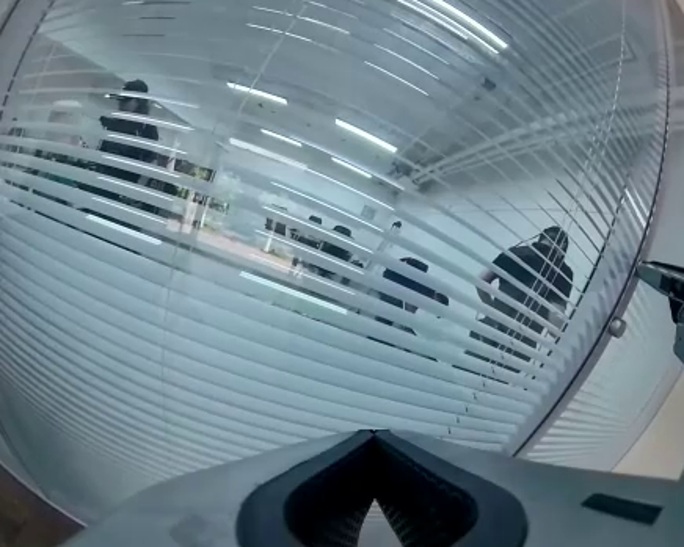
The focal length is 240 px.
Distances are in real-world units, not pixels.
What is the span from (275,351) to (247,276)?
73 mm

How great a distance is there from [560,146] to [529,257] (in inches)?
5.14

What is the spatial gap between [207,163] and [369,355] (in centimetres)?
21.8

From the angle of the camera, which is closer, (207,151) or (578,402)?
(207,151)

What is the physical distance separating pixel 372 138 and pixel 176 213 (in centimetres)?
17.2

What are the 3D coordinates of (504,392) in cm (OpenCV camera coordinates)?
(21.5, 15.2, 24.4)

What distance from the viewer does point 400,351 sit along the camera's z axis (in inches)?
8.68

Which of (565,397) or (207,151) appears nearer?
(207,151)

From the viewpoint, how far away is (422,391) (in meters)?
0.230

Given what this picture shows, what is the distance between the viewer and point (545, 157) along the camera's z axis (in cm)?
18.7

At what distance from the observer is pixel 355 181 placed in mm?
190

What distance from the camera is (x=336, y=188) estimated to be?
18.9cm

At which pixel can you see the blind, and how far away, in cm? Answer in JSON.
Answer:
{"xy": [254, 229], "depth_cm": 19.1}

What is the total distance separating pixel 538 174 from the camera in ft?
0.634

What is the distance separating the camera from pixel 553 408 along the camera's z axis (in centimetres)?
25.1

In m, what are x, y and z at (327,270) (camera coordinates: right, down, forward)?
(-0.013, -0.003, 0.203)

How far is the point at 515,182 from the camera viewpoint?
196mm

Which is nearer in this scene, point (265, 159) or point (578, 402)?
point (265, 159)
